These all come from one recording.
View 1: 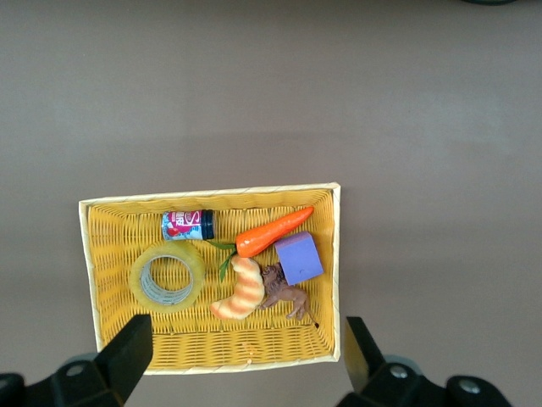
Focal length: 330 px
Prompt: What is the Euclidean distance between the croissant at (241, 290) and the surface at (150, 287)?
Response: Roughly 14.9 cm.

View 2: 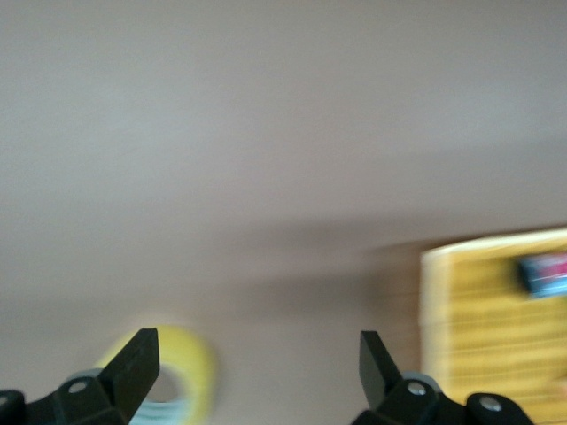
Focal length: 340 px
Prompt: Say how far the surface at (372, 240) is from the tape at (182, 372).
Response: Roughly 24.4 cm.

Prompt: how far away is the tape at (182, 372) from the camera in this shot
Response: Roughly 35.6 cm.

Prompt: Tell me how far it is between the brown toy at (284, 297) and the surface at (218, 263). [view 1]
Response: Roughly 12.8 cm.

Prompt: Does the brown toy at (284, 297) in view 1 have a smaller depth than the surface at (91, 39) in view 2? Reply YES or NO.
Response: NO.

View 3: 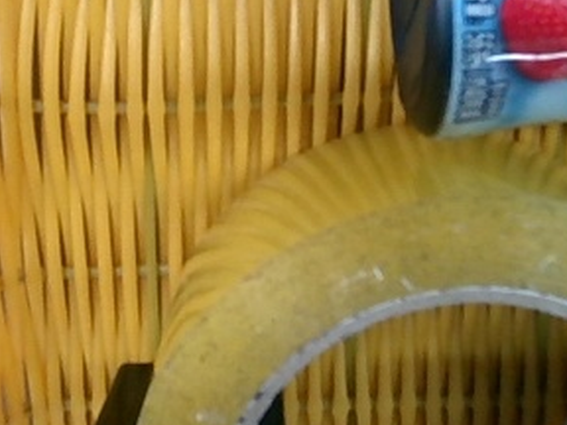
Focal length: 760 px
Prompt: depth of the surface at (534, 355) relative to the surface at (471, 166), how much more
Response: Roughly 5.0 cm.

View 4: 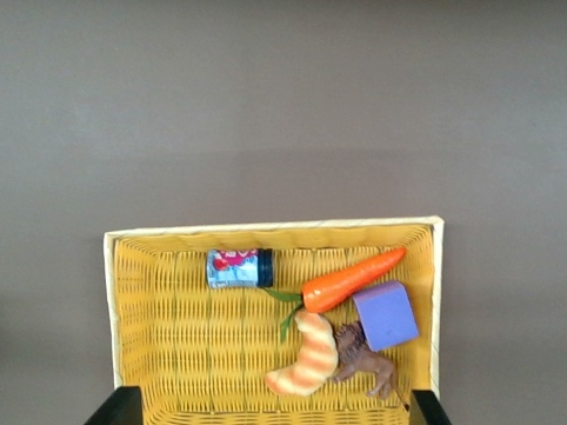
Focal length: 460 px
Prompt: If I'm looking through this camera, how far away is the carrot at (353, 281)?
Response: Roughly 55.0 cm.

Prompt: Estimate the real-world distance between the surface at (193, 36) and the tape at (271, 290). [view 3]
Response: Roughly 6.5 cm.

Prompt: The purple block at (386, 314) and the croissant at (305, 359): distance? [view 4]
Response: Roughly 11.7 cm.

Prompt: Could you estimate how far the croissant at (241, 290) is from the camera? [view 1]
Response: Roughly 54.0 cm.

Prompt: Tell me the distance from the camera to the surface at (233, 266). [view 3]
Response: Roughly 12.3 cm.

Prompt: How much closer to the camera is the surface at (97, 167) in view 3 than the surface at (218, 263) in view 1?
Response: 40.0 cm.

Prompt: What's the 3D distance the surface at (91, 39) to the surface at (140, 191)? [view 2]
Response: Roughly 15.6 cm.

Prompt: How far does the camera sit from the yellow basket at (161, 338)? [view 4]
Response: Roughly 59.3 cm.

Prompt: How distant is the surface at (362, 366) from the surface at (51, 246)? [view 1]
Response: Roughly 58.8 cm.

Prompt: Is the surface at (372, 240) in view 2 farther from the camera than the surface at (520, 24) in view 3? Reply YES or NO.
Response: YES.

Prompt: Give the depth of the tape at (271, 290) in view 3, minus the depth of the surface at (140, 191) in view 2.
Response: -23.9 cm.

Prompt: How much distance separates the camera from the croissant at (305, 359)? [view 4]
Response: Roughly 55.8 cm.

